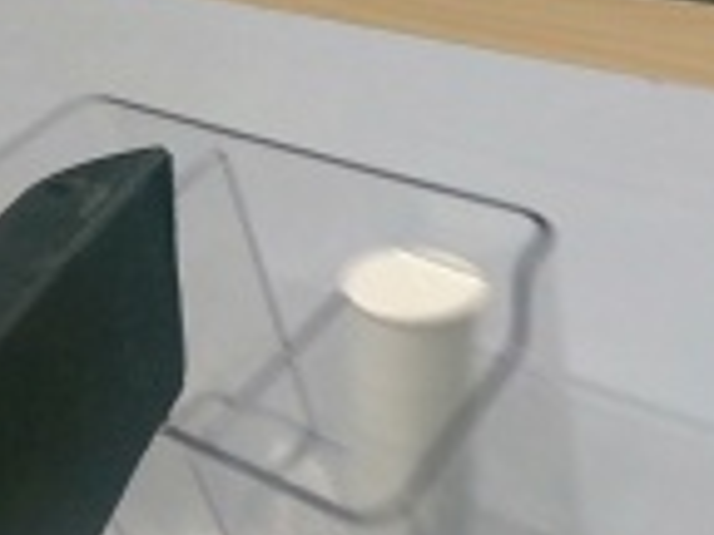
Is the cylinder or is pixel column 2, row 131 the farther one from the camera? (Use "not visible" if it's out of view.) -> pixel column 2, row 131
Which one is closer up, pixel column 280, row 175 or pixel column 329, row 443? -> pixel column 280, row 175
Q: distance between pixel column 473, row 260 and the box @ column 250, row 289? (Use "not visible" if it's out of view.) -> 7.1 centimetres
